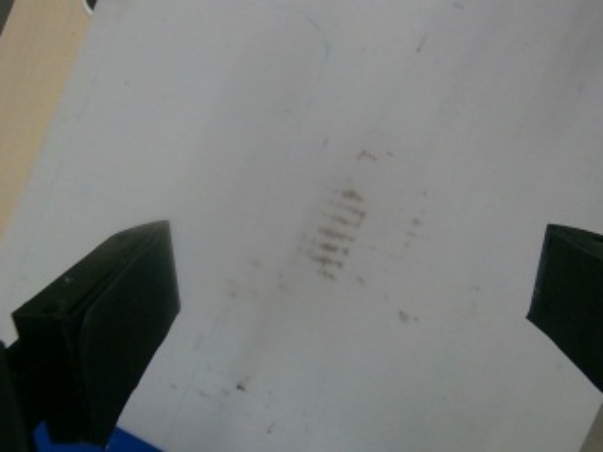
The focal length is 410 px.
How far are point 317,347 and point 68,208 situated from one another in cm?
24.3

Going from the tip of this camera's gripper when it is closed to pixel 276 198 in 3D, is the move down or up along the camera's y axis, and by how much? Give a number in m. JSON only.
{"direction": "up", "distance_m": 0.030}

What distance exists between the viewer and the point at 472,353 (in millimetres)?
314

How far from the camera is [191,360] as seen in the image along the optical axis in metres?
0.342

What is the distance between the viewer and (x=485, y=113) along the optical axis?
1.023 feet

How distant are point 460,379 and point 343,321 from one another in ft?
0.332

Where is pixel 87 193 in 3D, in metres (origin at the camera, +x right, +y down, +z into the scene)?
(-0.183, -0.028, 0.354)

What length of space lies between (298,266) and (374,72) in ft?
0.544

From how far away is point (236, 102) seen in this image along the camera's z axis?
0.337 metres

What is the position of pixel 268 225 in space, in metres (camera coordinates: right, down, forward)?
(-0.026, -0.001, 0.334)

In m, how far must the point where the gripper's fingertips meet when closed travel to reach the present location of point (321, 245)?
0.215

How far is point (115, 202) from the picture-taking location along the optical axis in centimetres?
35.1

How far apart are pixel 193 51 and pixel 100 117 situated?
9.7 cm

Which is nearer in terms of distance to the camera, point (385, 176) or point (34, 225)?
point (385, 176)

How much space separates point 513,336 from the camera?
310mm

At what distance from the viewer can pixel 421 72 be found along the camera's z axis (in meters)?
0.318

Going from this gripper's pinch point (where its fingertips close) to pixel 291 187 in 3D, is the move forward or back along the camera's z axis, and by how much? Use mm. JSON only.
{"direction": "forward", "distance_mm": 218}

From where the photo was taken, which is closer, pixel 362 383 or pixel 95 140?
pixel 362 383

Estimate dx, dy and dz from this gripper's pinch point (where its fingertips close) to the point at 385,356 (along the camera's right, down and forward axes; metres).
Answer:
(0.054, 0.096, 0.209)

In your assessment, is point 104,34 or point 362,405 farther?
point 104,34

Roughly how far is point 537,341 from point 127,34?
0.417 m

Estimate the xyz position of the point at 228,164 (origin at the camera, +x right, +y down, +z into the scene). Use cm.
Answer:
(-5.9, -5.0, 33.8)

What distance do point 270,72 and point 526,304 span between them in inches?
10.73

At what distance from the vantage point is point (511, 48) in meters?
0.309

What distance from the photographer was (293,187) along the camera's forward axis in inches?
13.04
